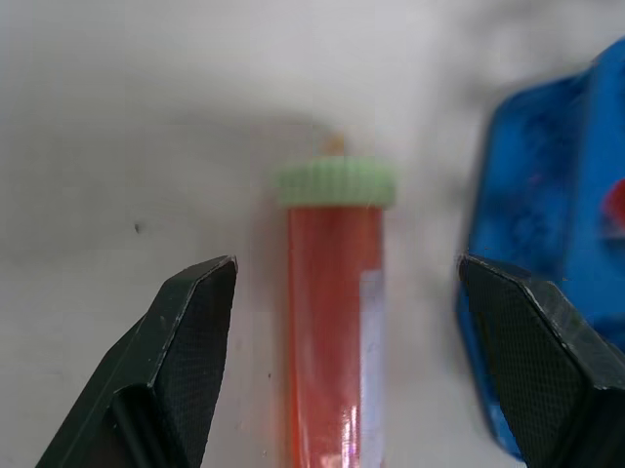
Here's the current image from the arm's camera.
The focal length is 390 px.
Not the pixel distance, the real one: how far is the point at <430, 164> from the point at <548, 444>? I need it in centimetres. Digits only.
9.6
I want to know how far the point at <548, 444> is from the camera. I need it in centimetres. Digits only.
6.5
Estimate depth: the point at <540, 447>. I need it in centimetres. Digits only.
6.7
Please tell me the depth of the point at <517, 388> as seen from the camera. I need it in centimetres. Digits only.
7.3
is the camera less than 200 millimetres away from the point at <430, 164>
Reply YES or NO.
YES
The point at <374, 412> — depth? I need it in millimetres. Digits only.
118
